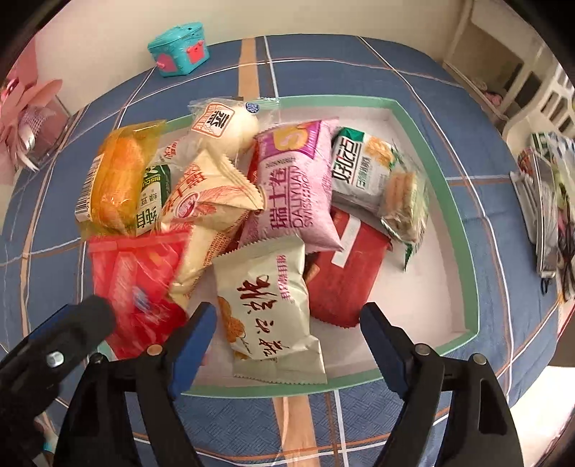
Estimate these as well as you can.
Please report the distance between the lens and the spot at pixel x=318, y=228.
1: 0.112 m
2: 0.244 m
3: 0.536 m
1: 0.112 m
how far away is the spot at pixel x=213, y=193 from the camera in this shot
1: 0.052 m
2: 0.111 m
2: 0.111 m
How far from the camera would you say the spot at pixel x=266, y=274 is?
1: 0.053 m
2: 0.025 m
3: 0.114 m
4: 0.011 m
3: 0.114 m
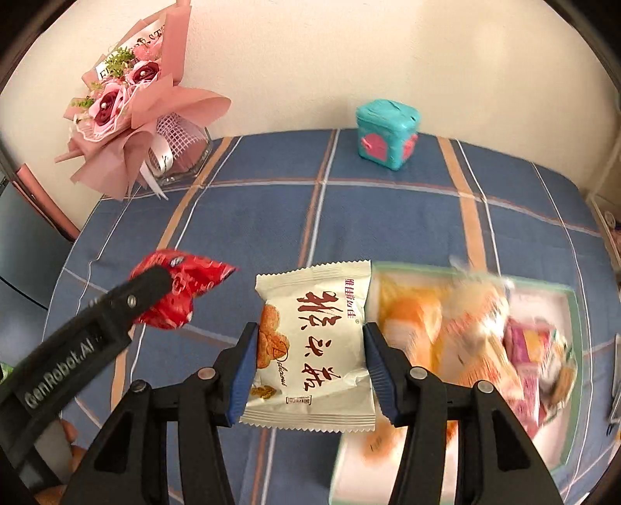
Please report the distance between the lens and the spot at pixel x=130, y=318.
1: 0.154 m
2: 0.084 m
2: 0.084 m
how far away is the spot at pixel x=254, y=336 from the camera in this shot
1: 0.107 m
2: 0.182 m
1: 0.107 m
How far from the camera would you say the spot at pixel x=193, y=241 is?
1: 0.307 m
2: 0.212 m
1: 0.307 m
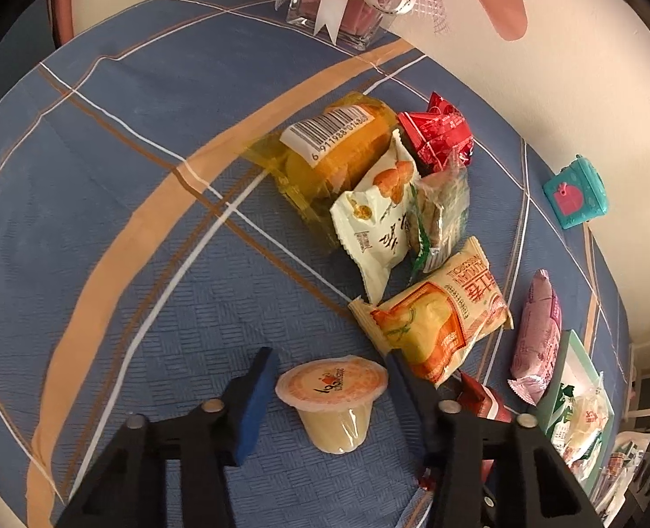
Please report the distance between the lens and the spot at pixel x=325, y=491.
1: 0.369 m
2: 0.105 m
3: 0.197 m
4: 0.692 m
2: 0.105 m
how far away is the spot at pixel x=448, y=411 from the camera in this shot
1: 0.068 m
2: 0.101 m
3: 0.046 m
1: 0.068 m
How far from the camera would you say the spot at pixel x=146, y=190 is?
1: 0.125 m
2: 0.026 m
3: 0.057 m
1: 0.125 m
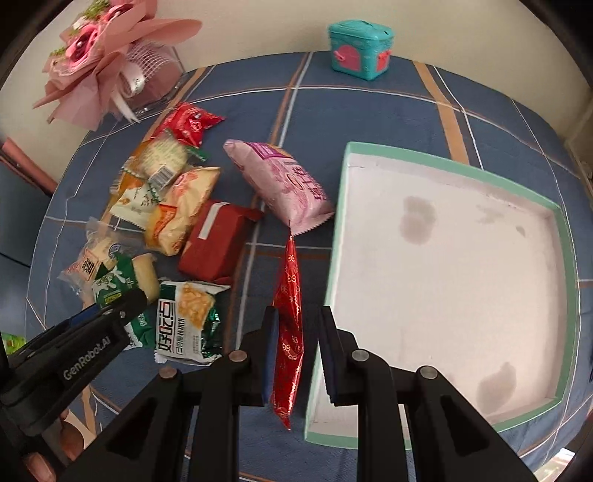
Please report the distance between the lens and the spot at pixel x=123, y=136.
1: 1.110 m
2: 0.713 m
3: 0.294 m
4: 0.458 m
3: 0.294 m
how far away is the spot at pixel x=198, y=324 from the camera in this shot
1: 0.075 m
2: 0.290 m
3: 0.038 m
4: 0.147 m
4: 0.147 m
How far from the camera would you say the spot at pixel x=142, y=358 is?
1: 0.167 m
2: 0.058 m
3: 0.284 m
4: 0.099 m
1: 0.167 m
